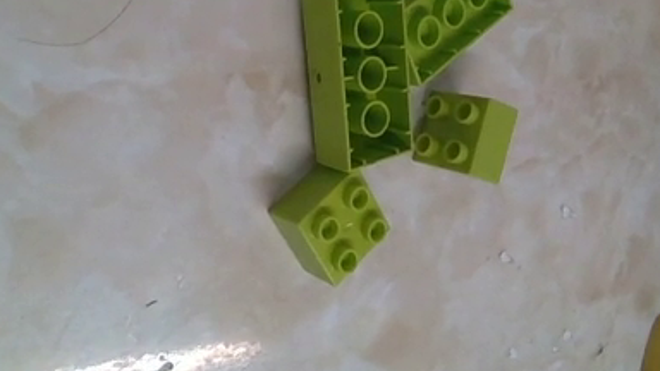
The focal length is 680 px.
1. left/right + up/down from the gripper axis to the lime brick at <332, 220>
To center the lime brick at <332, 220> on the tool axis, the gripper moves 8 mm to the right and 71 mm down.
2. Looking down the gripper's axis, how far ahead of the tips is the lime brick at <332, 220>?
The axial distance from the jaws to the lime brick at <332, 220> is 123 mm.
